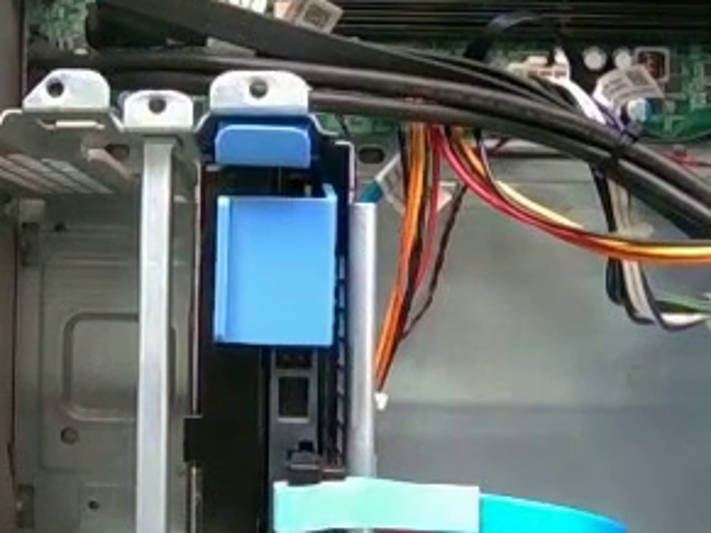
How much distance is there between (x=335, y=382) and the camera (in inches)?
7.05

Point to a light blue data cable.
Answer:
[482, 524]

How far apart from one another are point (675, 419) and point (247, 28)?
199 millimetres

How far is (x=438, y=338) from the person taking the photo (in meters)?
0.330

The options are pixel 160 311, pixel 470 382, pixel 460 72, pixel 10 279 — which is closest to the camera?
pixel 160 311

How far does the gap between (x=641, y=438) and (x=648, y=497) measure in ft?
0.064

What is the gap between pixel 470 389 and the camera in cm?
33.0

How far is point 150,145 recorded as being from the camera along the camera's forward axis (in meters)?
0.171

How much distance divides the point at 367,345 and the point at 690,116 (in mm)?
186

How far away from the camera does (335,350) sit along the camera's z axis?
0.179m

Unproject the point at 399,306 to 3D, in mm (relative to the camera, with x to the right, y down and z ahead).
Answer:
(11, 11, 263)

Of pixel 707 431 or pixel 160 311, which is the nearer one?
pixel 160 311

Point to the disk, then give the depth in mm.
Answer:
(277,482), 174 mm

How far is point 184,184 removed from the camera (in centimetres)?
17.9

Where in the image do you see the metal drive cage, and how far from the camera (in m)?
[155, 409], 0.171 m

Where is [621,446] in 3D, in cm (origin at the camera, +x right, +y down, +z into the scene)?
(8.8, 6.0, 33.5)

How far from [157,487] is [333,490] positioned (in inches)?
1.30

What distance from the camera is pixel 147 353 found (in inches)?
6.75

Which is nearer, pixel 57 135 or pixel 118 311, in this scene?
pixel 57 135

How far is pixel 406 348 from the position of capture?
328 millimetres
